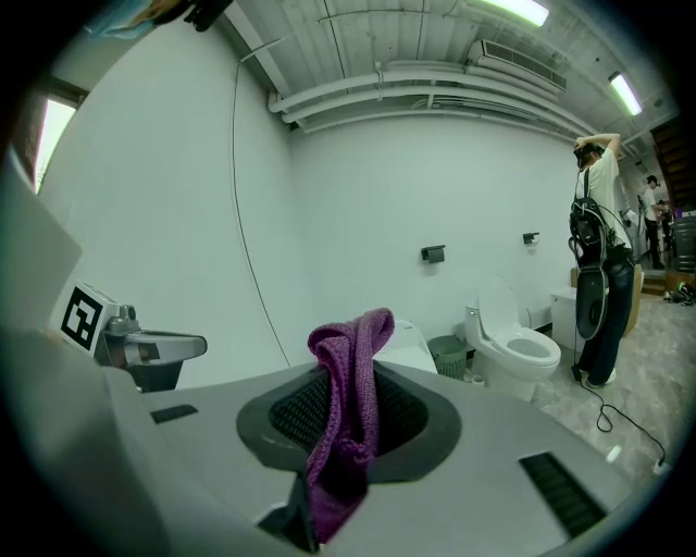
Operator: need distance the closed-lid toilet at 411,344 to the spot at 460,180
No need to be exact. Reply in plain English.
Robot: The direct distance between the closed-lid toilet at 411,344 and the spot at 460,180 works out to 1504 millimetres.
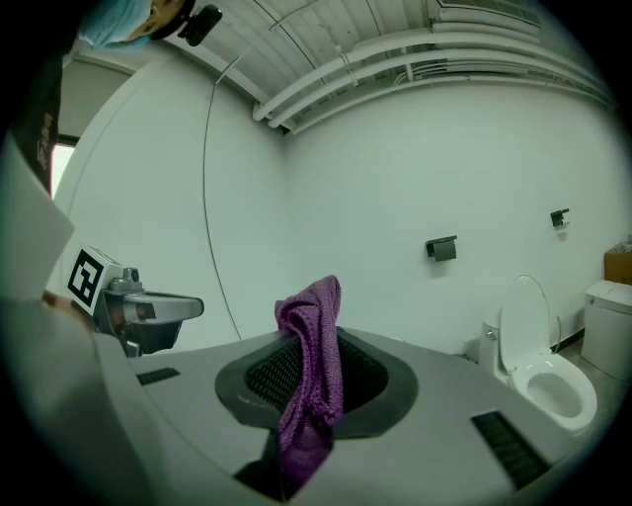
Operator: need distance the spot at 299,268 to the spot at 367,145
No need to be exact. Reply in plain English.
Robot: The direct distance between the spot at 299,268 and the spot at 367,145 works out to 1216 millimetres.
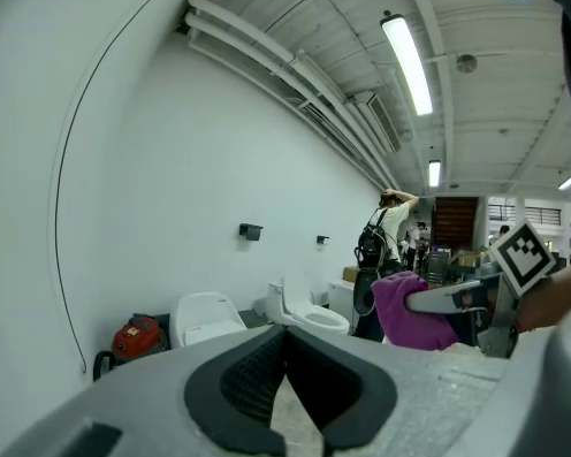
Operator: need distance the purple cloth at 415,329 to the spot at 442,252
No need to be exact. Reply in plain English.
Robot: The direct distance between the purple cloth at 415,329 and the spot at 442,252 works out to 5460 millimetres.
